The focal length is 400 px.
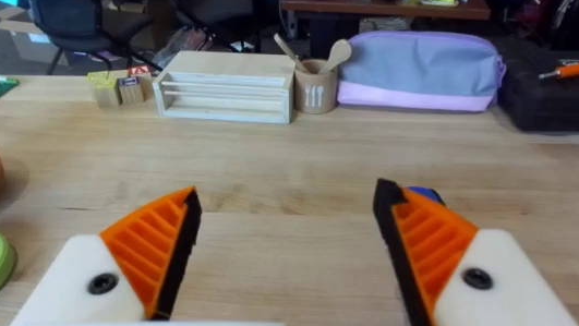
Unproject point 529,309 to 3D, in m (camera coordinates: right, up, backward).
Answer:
(0.062, -0.038, -0.104)

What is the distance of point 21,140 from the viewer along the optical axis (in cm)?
51.5

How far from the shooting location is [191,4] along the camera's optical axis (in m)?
2.388

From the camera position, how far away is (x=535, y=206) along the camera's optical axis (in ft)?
1.362

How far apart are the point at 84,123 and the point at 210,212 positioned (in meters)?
0.267

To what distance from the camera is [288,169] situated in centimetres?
46.3

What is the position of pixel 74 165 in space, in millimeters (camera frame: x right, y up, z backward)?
(-257, -3, -471)

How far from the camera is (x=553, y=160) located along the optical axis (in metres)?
0.474

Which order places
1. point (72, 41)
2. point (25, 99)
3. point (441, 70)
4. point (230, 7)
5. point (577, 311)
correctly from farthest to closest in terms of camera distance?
point (230, 7) → point (72, 41) → point (25, 99) → point (441, 70) → point (577, 311)

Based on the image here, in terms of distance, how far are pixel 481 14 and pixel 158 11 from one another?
2085mm

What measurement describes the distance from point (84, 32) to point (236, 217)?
75.31 inches

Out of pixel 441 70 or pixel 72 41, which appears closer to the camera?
pixel 441 70

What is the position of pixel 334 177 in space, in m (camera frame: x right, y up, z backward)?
(0.050, -0.016, -0.452)

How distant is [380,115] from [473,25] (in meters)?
2.187

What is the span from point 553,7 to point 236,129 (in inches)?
99.08

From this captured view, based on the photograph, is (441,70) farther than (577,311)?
Yes

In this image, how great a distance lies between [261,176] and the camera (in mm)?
454

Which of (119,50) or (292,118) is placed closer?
(292,118)

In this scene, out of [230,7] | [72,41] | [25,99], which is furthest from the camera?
[230,7]

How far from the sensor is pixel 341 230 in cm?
38.9

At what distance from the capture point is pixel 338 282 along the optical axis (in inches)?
13.42

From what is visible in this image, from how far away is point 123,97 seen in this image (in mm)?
584

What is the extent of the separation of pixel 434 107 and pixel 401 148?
106mm
